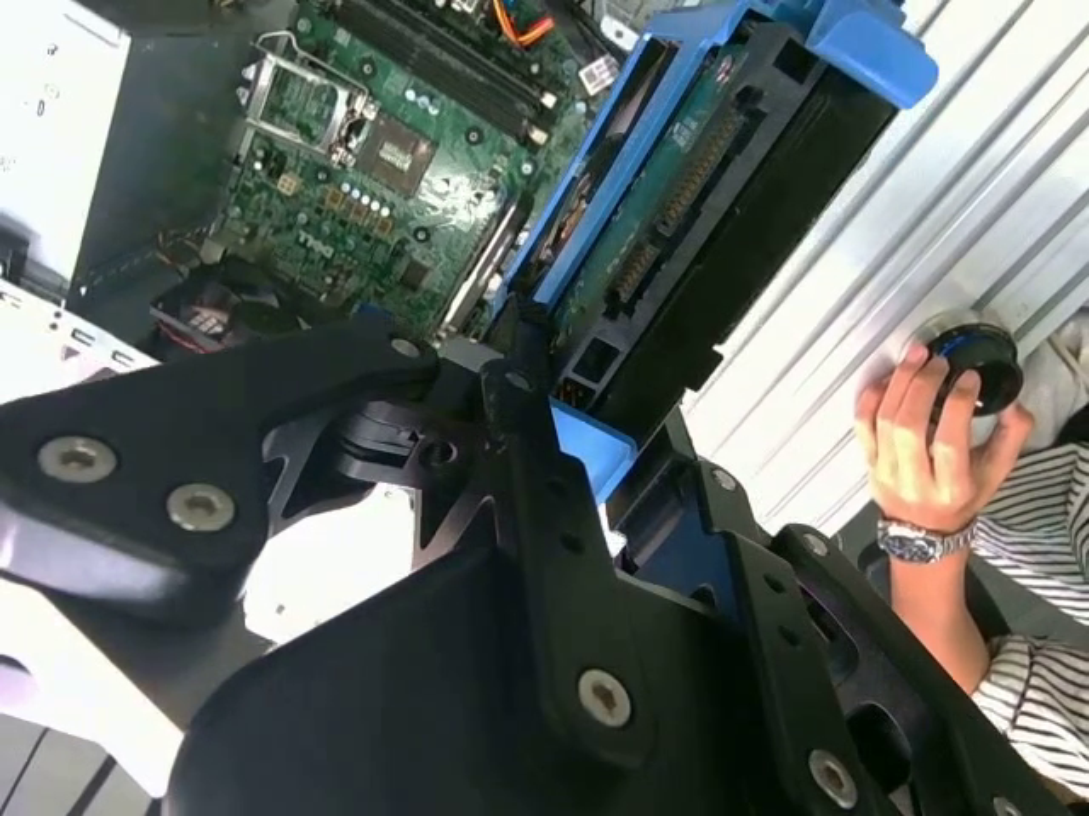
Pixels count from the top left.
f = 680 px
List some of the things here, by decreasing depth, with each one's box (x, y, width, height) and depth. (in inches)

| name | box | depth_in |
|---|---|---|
| silver wristwatch | [878, 518, 97, 46] | 21.5 |
| green circuit board | [220, 3, 374, 334] | 18.2 |
| green circuit board | [555, 48, 192, 299] | 4.5 |

